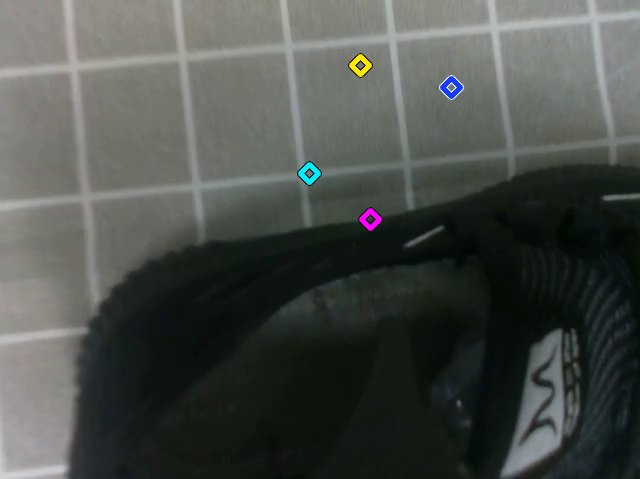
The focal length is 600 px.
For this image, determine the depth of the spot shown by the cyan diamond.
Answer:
9 inches.
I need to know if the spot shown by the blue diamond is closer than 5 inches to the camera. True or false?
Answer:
False.
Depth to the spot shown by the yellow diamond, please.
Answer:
9 inches.
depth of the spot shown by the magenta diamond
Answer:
9 inches.
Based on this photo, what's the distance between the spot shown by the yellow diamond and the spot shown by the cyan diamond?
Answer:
2 inches.
